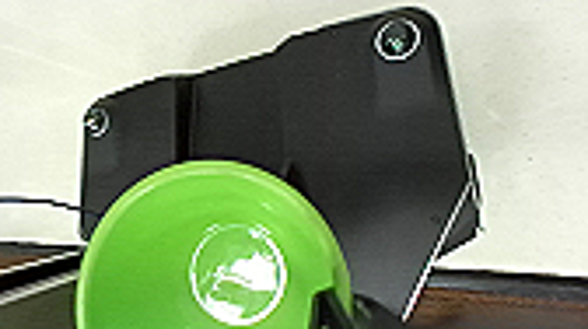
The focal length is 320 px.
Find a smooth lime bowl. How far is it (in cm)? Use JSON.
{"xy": [211, 253], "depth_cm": 17.9}
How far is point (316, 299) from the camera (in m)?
0.127
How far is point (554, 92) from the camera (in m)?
0.589
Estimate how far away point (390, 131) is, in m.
0.401
